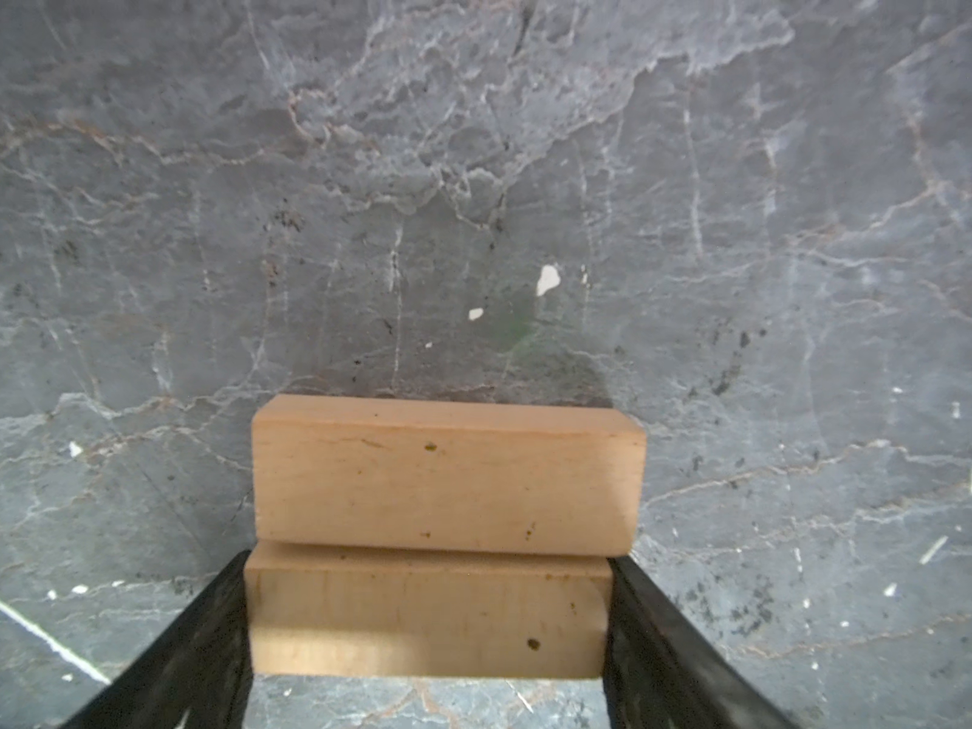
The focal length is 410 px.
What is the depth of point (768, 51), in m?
0.08
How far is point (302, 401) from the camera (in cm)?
8.6
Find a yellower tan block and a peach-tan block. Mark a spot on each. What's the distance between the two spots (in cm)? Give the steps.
Yellower tan block: pixel (425, 615), depth ≈ 8.1 cm
Peach-tan block: pixel (448, 480), depth ≈ 7.8 cm
Gap across the image ≈ 2.6 cm
Depth gap = 8.1 - 7.8 = 0.3 cm
Distance = sqrt(gap across the image^2 + depth gap^2) = sqrt(2.6^2 + 0.3^2) = 2.6 cm
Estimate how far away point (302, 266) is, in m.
0.09
